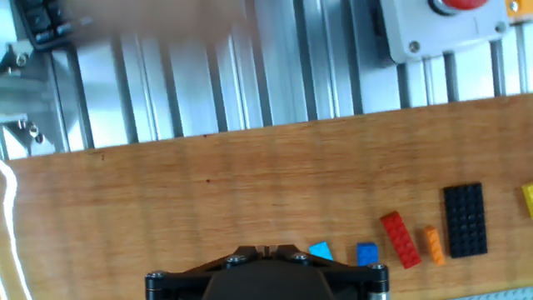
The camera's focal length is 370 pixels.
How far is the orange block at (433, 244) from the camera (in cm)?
31.4
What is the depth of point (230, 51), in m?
0.328
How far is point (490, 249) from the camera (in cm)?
33.8
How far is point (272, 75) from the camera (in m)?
0.329
